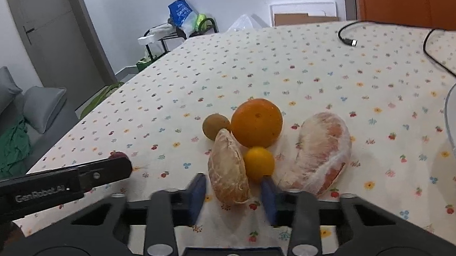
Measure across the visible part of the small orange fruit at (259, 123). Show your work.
True size ≈ 4.2 cm
Edge pixels: (230, 123), (282, 123)
Apparent size = 282 - 230 = 52 px
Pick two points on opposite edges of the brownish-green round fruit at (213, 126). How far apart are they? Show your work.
True size ≈ 2.6 cm
Edge pixels: (203, 133), (227, 118)
Apparent size = √((227 - 203)² + (133 - 118)²) = 28 px
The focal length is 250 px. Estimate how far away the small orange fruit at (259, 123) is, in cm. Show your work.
Depth = focal length · true size / apparent size = 250 · 4.2 / 52 = 20.2 cm
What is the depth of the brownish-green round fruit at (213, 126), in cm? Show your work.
Depth = focal length · true size / apparent size = 250 · 2.6 / 28 = 23.2 cm
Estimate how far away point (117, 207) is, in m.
0.08
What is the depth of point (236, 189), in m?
0.15
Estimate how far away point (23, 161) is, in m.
1.10
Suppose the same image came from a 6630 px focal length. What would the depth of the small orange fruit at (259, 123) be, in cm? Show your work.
Depth = focal length · true size / apparent size = 6630 · 4.2 / 52 = 535.5 cm
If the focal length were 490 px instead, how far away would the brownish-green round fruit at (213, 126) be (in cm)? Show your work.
Depth = focal length · true size / apparent size = 490 · 2.6 / 28 = 45.5 cm
